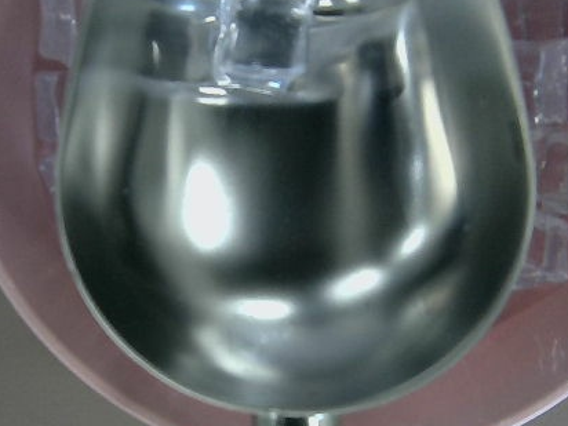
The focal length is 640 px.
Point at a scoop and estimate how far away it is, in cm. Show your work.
Position in the image: (295, 244)
Edges: (79, 284), (514, 281)
Apparent size = sqrt((514 - 79)**2 + (284 - 281)**2) = 435 px
True size ~ 9.0 cm
Depth = focal length * true size / apparent size = 640 * 9.0 / 435 = 13.2 cm
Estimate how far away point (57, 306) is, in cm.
17.6
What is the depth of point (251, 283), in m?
0.135
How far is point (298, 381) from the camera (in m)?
0.124
